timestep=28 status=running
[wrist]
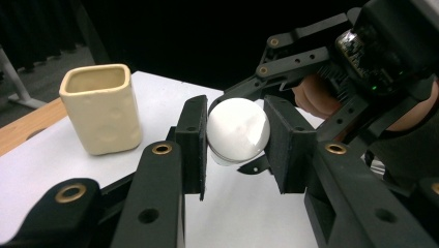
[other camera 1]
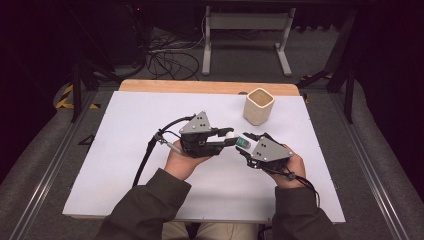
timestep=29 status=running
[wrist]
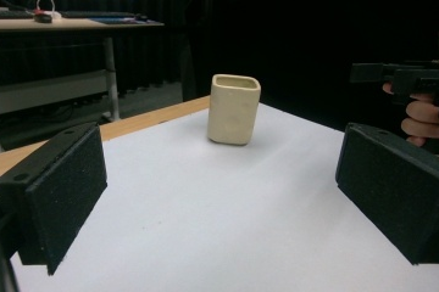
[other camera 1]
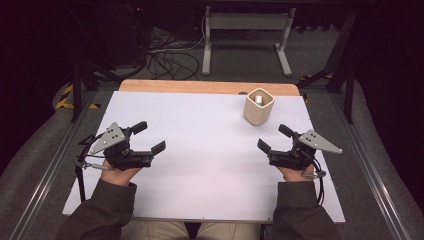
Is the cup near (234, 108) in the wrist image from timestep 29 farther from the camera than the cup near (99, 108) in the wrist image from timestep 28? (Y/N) Y
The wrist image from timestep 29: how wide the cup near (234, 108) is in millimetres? 80
